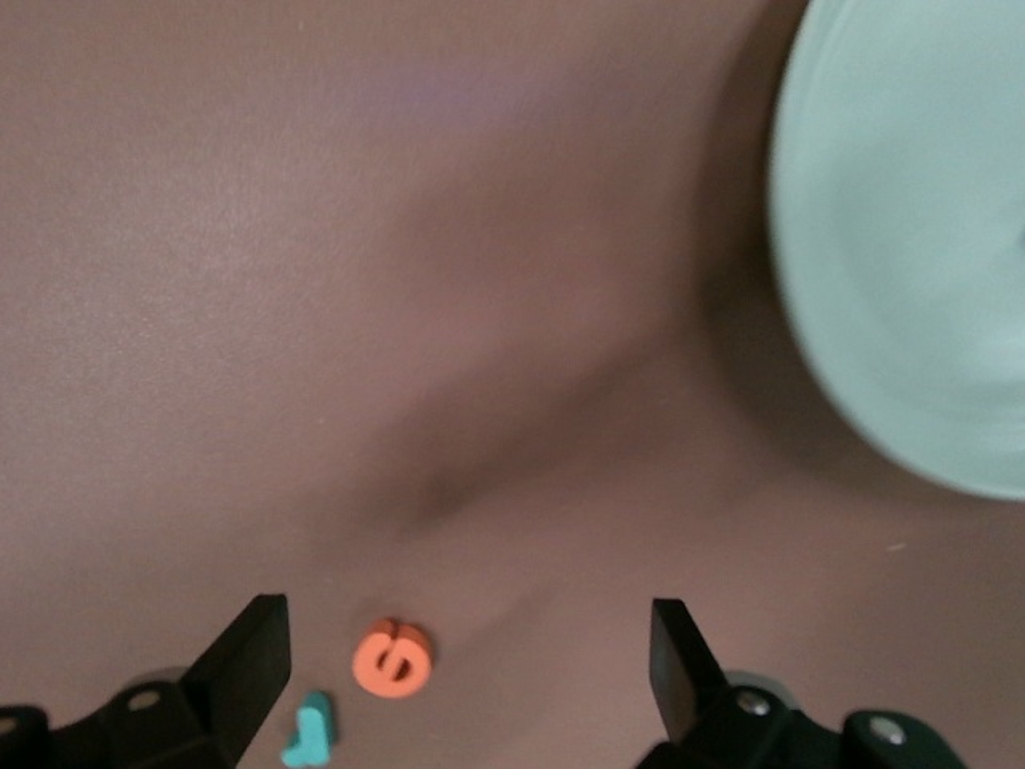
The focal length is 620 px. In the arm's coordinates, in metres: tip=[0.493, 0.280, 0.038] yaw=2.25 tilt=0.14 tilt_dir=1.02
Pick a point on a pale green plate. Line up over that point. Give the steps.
Pale green plate: at (899, 175)
Spot straight below the gripper: (476, 532)
Gap right in the picture ≈ 0.126 m
Gap up in the picture ≈ 0.113 m
Picture right, in the arm's axes = (cos(yaw), sin(yaw)) = (cos(2.25), sin(2.25)) = (-0.628, 0.778)
Picture up, in the arm's axes = (-sin(yaw), cos(yaw)) = (-0.778, -0.628)
Move = gap right × picture right + gap up × picture up = 0.126 × (-0.628, 0.778) + 0.113 × (-0.778, -0.628) = (-0.167, 0.027) m
New position = tip + move = (0.493, 0.280) + (-0.167, 0.027) = (0.326, 0.307) m
Length of the move = √((-0.167)² + 0.027²) = 0.169 m
Already lined up (within 0.02 m)? 0.169 ≥ 0.02, so no
